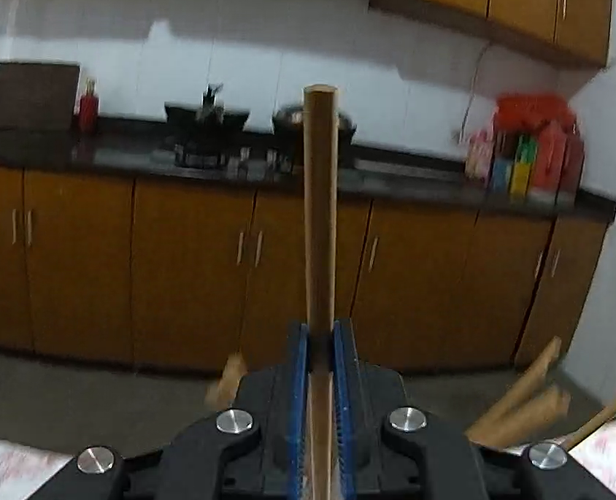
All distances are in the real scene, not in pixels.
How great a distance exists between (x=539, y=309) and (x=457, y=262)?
20.41 inches

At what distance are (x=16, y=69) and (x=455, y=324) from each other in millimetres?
2092

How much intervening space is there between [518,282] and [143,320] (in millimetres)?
1418

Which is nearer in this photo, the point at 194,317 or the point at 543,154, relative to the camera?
the point at 194,317

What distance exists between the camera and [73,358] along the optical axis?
1427 mm

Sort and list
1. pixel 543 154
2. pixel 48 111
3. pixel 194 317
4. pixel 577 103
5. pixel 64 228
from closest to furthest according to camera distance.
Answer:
pixel 64 228 → pixel 194 317 → pixel 48 111 → pixel 543 154 → pixel 577 103

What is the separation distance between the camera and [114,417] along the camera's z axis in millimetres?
1269

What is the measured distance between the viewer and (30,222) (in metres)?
1.238

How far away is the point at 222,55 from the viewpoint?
171.0 centimetres

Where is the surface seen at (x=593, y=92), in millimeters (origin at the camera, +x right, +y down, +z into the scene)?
(1393, -750, 1781)

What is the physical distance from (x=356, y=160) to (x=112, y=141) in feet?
3.369

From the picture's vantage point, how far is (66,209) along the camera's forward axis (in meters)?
1.252

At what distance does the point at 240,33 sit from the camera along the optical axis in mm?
1695

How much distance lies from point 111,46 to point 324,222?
1.903 metres

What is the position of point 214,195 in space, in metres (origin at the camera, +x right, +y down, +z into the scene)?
(-0.281, -0.161, 1.335)

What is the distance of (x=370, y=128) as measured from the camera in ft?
6.320

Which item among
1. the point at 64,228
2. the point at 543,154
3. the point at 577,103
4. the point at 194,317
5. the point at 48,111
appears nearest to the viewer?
the point at 64,228

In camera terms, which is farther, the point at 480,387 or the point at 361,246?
the point at 480,387

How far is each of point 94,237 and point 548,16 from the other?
196.2 cm

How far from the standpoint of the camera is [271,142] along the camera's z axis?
1713 mm

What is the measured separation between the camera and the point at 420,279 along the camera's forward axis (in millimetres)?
1574

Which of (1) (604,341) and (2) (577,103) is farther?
(2) (577,103)

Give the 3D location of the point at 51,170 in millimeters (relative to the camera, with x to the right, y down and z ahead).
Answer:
(-786, -230, 1202)
